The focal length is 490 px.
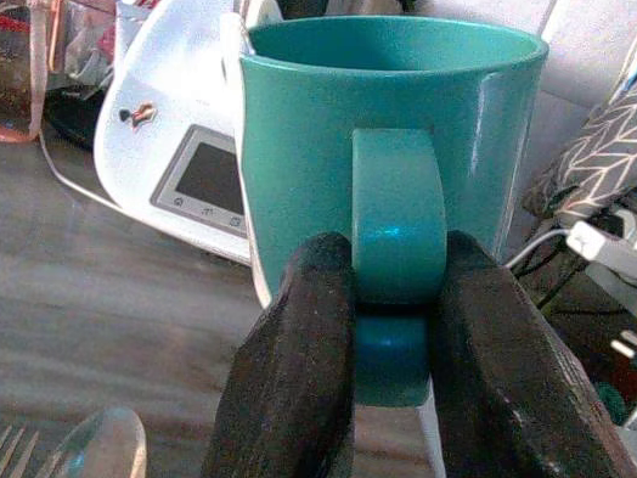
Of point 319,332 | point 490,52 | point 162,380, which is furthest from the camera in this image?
point 162,380

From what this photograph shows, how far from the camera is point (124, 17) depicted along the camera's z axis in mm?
565

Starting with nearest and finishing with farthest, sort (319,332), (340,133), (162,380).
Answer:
(319,332)
(340,133)
(162,380)

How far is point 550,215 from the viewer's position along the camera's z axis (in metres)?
0.566

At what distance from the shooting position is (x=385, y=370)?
0.083m

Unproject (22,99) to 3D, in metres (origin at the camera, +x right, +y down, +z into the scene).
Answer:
(-0.308, -0.146, 0.514)

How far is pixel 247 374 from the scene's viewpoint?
2.57 inches

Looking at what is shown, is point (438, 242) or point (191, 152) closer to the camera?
point (438, 242)

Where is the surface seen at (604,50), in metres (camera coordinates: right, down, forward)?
(0.404, -0.266, 0.664)

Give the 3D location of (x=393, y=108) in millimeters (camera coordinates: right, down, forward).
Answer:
(15, -26, 95)

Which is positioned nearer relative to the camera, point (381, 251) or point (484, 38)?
point (381, 251)

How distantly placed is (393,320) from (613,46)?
29.96 inches

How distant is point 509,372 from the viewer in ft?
0.197

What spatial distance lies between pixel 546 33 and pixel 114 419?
0.696 meters

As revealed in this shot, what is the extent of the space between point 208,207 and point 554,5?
0.558 m

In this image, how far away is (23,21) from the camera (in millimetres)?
481

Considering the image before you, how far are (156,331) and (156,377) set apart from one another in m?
0.044

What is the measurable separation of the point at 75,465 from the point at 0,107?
445 mm

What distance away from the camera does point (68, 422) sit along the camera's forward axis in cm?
22.7

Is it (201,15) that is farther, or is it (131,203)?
(201,15)

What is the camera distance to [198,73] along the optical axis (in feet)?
1.504

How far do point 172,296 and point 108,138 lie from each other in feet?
0.533

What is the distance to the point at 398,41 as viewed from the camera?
170 mm
